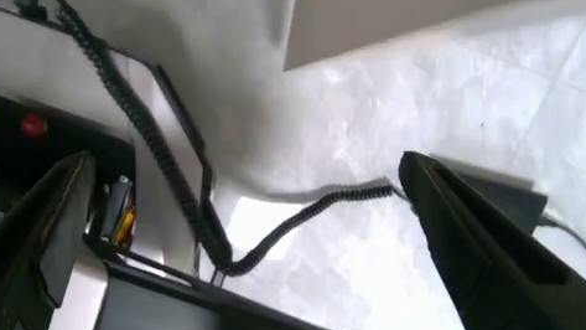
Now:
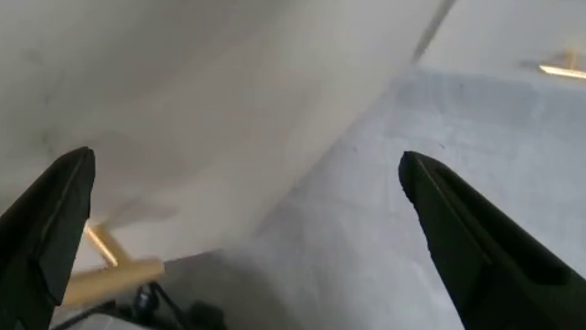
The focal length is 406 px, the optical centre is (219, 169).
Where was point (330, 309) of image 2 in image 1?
[221, 75]
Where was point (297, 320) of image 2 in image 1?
[189, 85]
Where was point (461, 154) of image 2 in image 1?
out of view
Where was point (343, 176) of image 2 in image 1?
out of view
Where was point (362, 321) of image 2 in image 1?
[251, 87]
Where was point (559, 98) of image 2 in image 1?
out of view
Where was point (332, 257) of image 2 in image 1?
[229, 21]
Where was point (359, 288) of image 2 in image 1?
[252, 54]
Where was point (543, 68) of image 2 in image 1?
out of view
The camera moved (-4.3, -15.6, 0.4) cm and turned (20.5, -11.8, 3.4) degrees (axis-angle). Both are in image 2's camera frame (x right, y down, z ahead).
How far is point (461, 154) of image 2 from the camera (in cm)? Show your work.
Same point in image 1: out of view, so can't triangulate
Estimated depth ≈ 68.3 cm
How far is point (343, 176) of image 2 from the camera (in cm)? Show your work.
Same point in image 1: out of view, so can't triangulate
Estimated depth ≈ 72.1 cm
